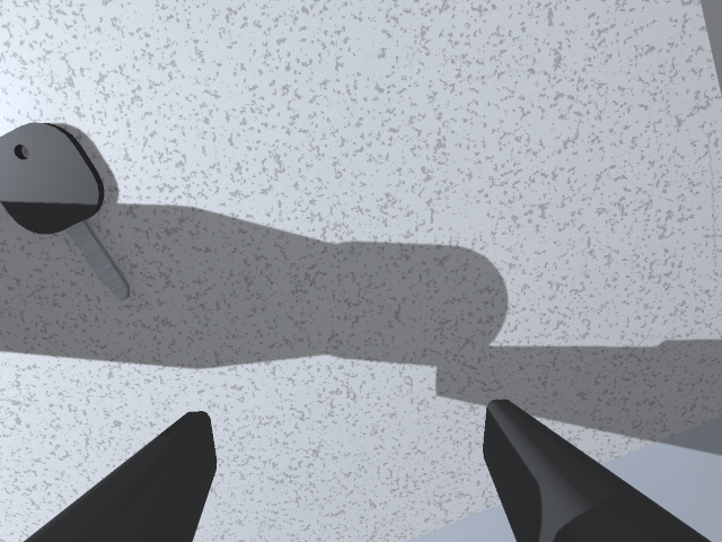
1. Which object, the key @ [56, 193] or point [558, 420], has more distance to the camera?
Point [558, 420] is further.
2. Estimate the camera's range to point [446, 438]. (in inches) No need to be exact.
It's about 6 inches away.
3. how far away is point [2, 134] from the camera in this shot
(in inches) No need to be exact.
5 inches from the camera.
4. Point [358, 173] from point [607, 413], distance? (in inches) No need to be exact.
5 inches or so.
